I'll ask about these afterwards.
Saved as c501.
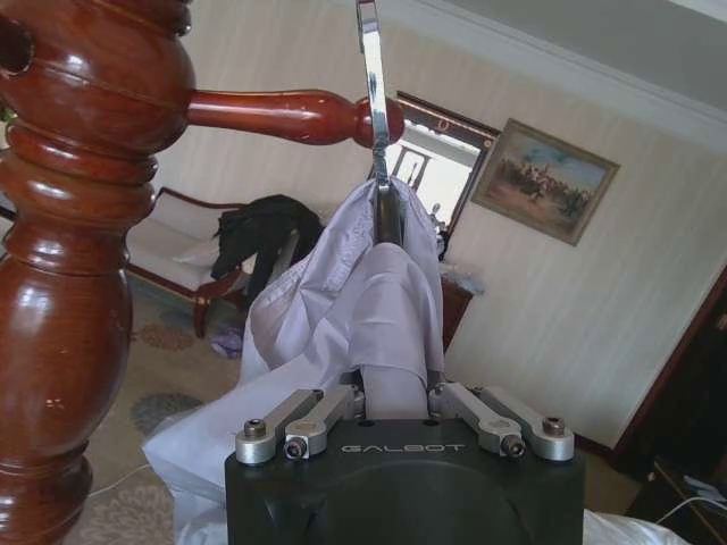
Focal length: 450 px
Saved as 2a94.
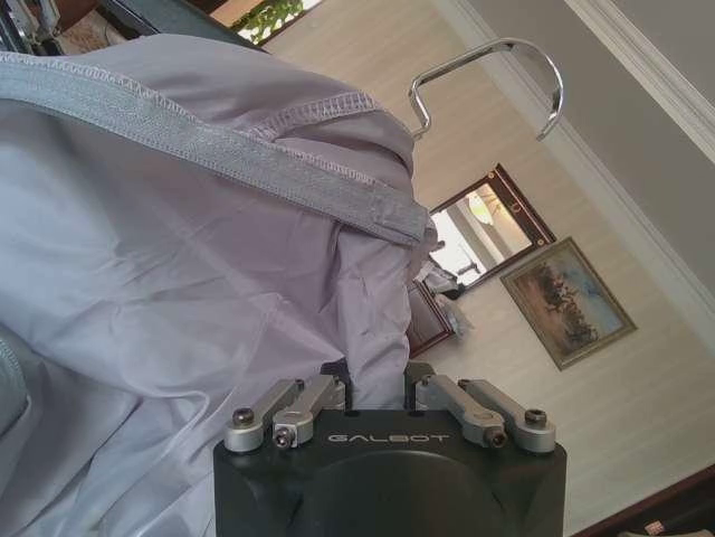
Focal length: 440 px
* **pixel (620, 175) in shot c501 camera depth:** 3.0 meters.
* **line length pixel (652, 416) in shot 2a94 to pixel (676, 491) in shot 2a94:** 0.5 meters.
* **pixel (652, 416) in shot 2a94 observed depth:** 3.0 meters.
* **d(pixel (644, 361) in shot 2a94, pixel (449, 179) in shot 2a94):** 2.0 meters.
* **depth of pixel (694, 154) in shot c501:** 3.0 meters.
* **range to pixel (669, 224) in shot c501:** 3.1 meters.
